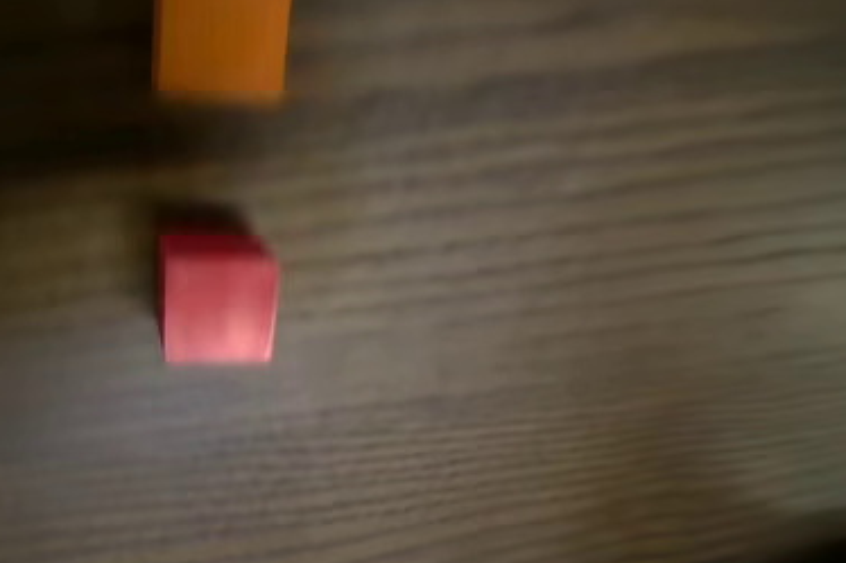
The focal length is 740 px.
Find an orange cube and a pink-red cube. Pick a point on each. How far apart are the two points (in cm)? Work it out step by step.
Orange cube: pixel (222, 21), depth ≈ 14.5 cm
Pink-red cube: pixel (216, 295), depth ≈ 16.5 cm
Gap in the image plane ≈ 5.3 cm
Depth gap = 16.5 - 14.5 = 2.0 cm
Straight-line distance = √(gap in the image plane² + depth gap²) = √(5.3² + 2.0²) = 5.7 cm
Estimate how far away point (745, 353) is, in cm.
25.4
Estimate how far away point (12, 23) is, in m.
0.16
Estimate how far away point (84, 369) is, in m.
0.19
